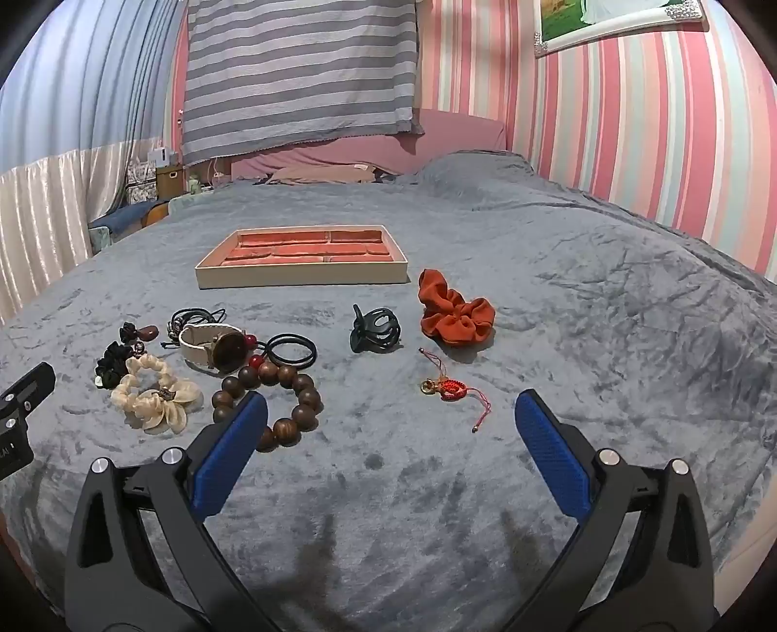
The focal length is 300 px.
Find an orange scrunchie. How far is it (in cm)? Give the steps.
Position in the image: (454, 311)
Edge pixels: (418, 295), (489, 337)
Span in pixels = √((489 - 418)² + (337 - 295)²) = 82 px
Real span ≈ 9.0 cm
Depth = focal length · real span / span in pixels = 300 · 9.0 / 82 = 32.9 cm
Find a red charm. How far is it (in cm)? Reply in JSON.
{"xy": [448, 389], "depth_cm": 25.9}
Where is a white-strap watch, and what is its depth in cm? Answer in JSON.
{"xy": [213, 348], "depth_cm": 24.0}
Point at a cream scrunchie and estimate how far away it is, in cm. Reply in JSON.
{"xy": [155, 396], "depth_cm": 18.1}
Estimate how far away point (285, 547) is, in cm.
12.8
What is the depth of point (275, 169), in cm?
181.3
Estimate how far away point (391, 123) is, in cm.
173.7
